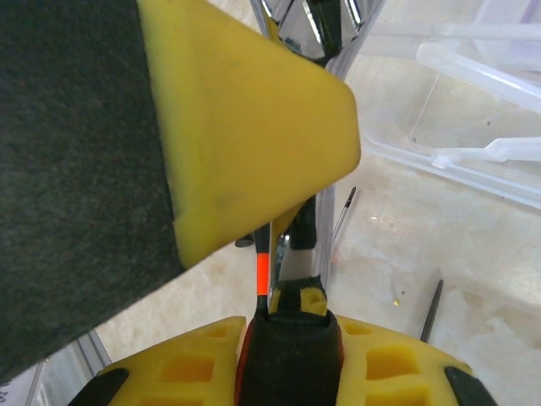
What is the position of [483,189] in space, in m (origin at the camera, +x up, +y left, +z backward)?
(0.009, -0.114, -0.176)

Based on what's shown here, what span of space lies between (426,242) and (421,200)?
25 millimetres

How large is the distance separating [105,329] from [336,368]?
18.13 inches

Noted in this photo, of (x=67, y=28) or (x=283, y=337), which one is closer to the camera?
(x=67, y=28)

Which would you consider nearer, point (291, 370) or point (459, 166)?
point (291, 370)

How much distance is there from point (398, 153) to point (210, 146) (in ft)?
0.641

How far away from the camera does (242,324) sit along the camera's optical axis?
8.3 cm

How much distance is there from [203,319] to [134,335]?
13.1 centimetres

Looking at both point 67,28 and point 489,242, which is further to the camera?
point 489,242

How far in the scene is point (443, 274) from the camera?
0.600 ft

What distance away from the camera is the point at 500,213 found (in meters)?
0.170

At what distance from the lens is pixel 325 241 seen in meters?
0.073

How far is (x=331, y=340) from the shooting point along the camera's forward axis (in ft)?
0.214

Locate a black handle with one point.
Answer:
(292, 355)

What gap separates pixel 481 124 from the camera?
0.595ft

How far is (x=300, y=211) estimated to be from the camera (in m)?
0.069

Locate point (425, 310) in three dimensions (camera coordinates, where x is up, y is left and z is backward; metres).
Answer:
(-0.059, -0.087, -0.186)

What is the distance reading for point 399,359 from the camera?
6.6 centimetres
